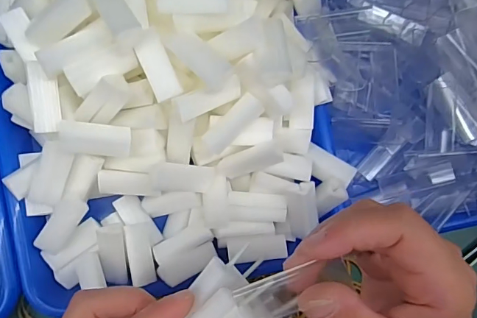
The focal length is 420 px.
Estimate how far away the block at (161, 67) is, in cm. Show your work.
Edge pixels: (144, 33), (174, 97)
Real span ≈ 4.5 cm
Span in the image = √((174 − 144)² + (97 − 33)²) = 71 px
Depth = focal length × real span / span in the image = 420 × 4.5 / 71 = 26.6 cm
